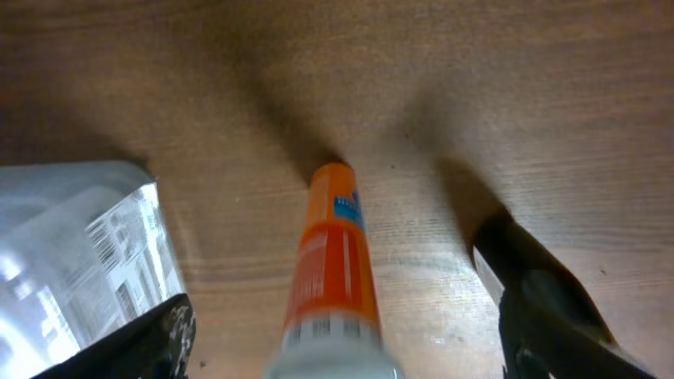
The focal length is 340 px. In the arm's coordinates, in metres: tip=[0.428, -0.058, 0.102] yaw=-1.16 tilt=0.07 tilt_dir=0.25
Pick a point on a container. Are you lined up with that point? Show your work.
Container: pixel (333, 348)
Going straight down, the gripper lands at: (332, 180)
Error right in the picture: about -0.001 m
Error up in the picture: about 0.008 m (measured in the arm's xy plane; from this camera angle, the point appears below the landing spot)
Picture right, in the arm's axes = (cos(yaw), sin(yaw)) = (cos(-1.16), sin(-1.16)) = (0.399, -0.917)
Picture up, in the arm's axes = (-sin(yaw), cos(yaw)) = (0.917, 0.399)
Move = error right * picture right + error up * picture up = -0.001 * (0.399, -0.917) + 0.008 * (0.917, 0.399) = (0.007, 0.004) m
Target = tip + move = (0.428, -0.058) + (0.007, 0.004) = (0.435, -0.054) m
Distance to move = sqrt(0.007^2 + 0.004^2) = 0.008 m
Lined up (within 0.02 m)? 0.008 < 0.02, so yes
